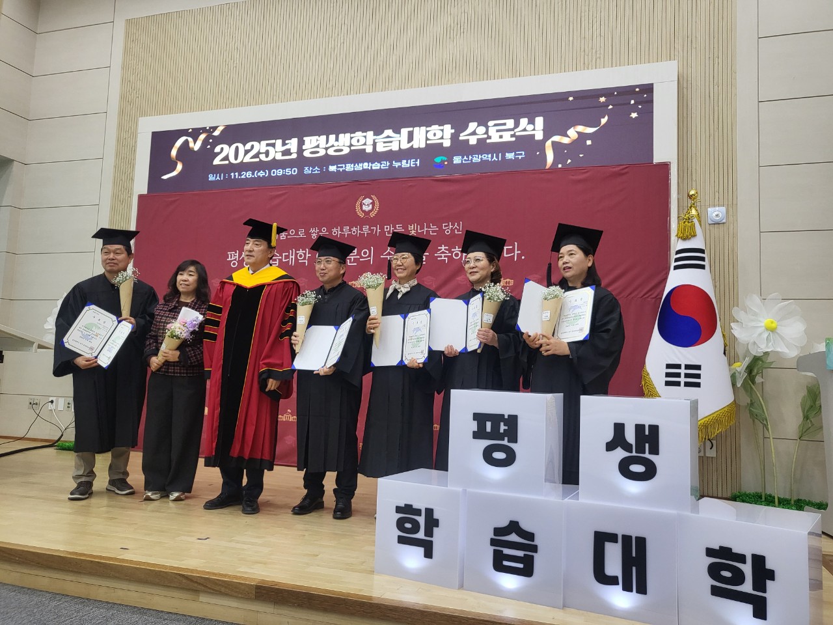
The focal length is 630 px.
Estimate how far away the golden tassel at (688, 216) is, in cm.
439.5
